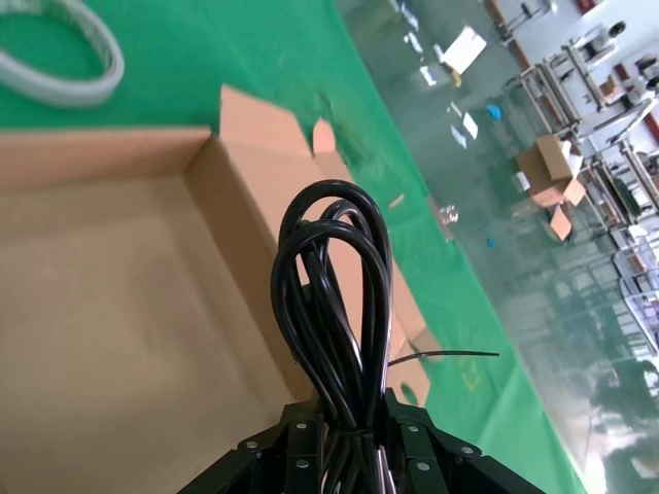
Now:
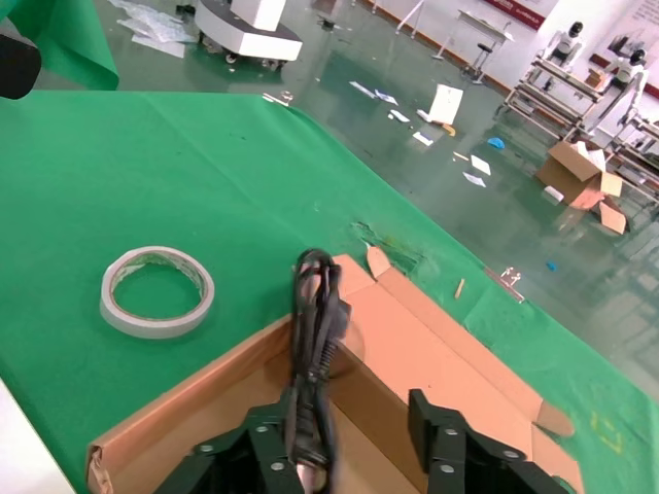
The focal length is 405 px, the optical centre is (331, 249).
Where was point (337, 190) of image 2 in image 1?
[312, 54]
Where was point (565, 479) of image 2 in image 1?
[413, 388]
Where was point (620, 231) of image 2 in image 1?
[561, 237]
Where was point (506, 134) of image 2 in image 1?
[506, 108]
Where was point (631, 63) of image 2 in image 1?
[647, 86]
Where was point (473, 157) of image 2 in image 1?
[466, 116]
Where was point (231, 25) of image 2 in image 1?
out of view
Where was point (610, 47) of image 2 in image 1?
[636, 63]
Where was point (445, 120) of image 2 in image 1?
[456, 67]
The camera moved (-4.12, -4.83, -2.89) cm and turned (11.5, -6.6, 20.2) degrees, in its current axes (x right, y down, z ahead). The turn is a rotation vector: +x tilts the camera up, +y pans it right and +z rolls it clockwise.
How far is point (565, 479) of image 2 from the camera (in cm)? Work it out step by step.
In image 1: (413, 388)
Lens distortion: small
Without the rotation = (413, 388) rotated by (-11.5, 6.6, -20.2) degrees = (537, 441)
Parallax in y = 441 − 479 = -38 px
Pixels from centre = 441 − 249 = 192 px
Depth = (focal length × move down − pixels from centre × move ahead) ÷ parallax = (405 × (-4.83) − 192 × (-2.89)) ÷ (-38) = (-1956.15 − (-554.88)) ÷ (-38) = -1401.27 ÷ (-38) = 36.9 cm
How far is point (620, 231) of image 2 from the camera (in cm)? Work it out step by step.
In image 1: (561, 237)
Lens distortion: small
Without the rotation = (561, 237) rotated by (-11.5, 6.6, -20.2) degrees = (619, 226)
Parallax in y = 226 − 231 = -5 px, too small to triangulate
Depth by eye ≈ 385.1 cm
